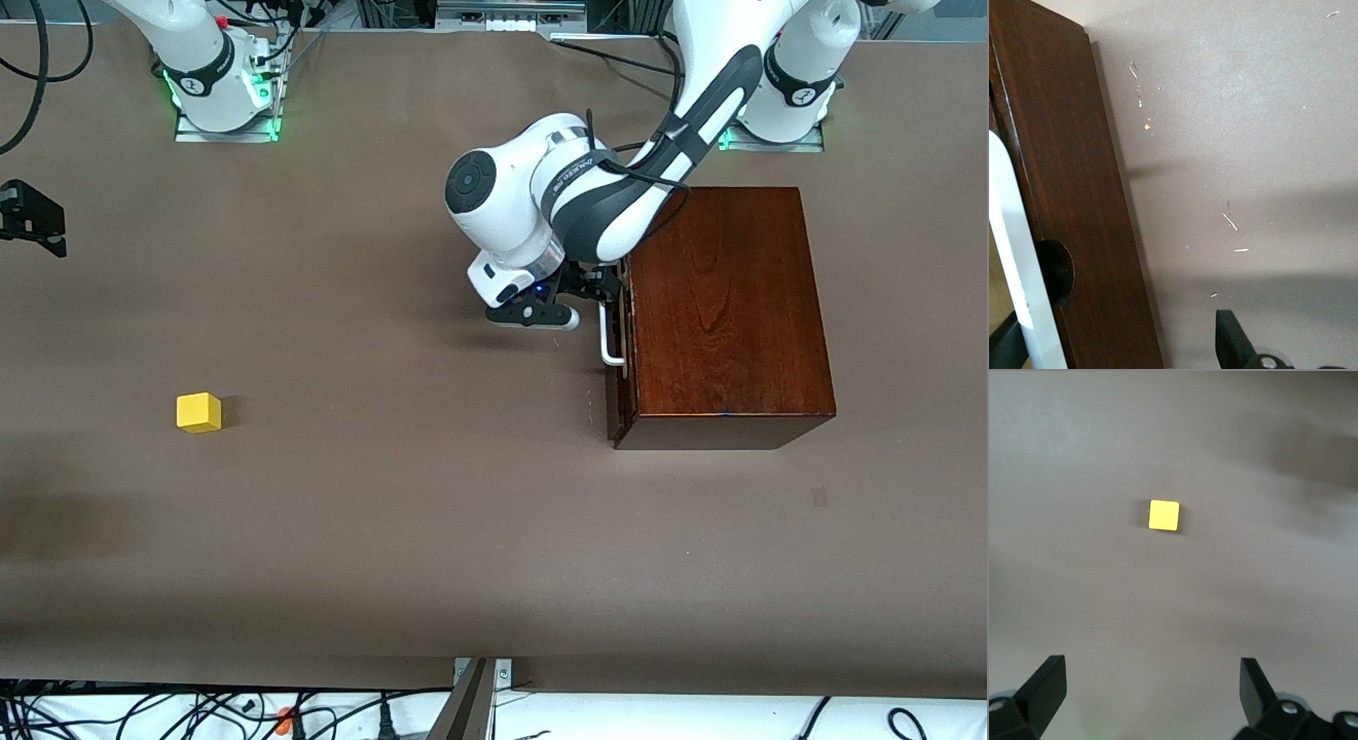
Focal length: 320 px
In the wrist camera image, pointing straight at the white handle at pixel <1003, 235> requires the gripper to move up.
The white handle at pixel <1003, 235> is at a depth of 125 millimeters.
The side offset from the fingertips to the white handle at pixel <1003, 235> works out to 45 millimeters to the left.
